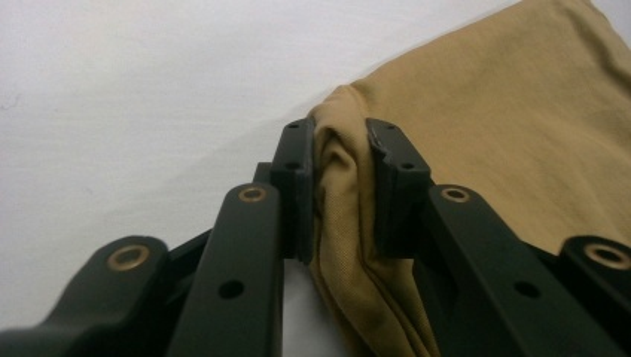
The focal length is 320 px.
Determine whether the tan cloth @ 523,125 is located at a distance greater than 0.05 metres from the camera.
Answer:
Yes.
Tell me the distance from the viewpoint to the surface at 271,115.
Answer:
0.114 metres.
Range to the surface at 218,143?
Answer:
0.105 metres.
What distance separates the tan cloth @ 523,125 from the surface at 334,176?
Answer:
0.077 metres.
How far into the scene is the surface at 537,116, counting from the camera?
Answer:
0.116 metres.
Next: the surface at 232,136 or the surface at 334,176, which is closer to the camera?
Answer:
The surface at 334,176.
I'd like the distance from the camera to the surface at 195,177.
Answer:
0.098 metres.
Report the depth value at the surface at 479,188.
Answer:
0.100 metres.
